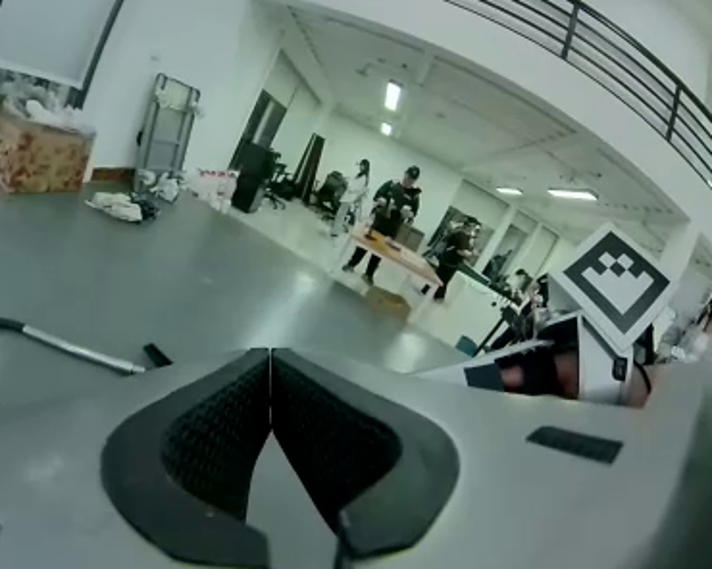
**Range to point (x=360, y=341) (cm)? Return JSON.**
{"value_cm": 221}

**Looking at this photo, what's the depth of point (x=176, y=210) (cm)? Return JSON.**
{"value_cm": 227}

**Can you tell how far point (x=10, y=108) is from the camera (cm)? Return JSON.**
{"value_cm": 67}

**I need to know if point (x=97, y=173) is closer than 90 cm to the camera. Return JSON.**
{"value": false}

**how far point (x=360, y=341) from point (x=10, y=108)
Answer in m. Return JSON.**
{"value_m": 2.78}

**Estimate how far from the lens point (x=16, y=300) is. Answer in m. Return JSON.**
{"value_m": 0.63}

